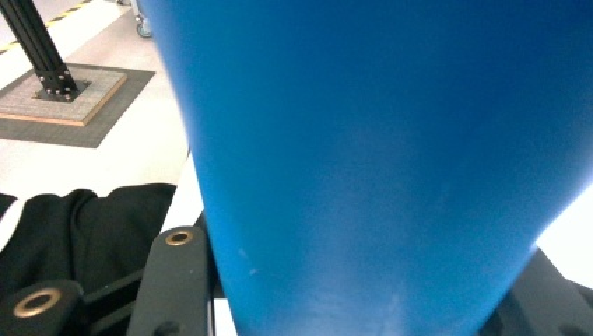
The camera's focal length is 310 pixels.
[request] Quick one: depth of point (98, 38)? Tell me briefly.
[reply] The distance from the camera to point (98, 38) is 7.2 ft.
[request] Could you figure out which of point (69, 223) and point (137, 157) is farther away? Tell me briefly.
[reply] Between point (137, 157) and point (69, 223), the one that lies farther from the camera is point (137, 157).
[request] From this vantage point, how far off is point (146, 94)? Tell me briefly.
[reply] Measured from the camera, point (146, 94) is 5.6 ft away.
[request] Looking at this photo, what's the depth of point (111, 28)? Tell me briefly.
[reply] In camera coordinates, point (111, 28) has a depth of 7.6 ft.
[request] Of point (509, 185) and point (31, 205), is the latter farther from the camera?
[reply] yes
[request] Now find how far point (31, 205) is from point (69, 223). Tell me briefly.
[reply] The distance separating point (69, 223) and point (31, 205) is roughly 0.2 ft.
